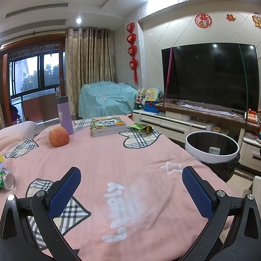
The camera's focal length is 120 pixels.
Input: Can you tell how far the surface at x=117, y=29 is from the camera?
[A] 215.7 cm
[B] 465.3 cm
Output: A
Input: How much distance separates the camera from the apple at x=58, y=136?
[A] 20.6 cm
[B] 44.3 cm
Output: B
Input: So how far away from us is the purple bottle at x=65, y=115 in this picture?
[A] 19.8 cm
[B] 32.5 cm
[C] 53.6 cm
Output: C
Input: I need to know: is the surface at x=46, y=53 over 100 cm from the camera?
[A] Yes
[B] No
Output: A
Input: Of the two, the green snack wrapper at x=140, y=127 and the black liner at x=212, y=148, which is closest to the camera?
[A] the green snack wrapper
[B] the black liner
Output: B
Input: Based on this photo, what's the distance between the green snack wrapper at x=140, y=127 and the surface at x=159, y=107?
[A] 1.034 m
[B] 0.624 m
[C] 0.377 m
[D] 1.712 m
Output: A
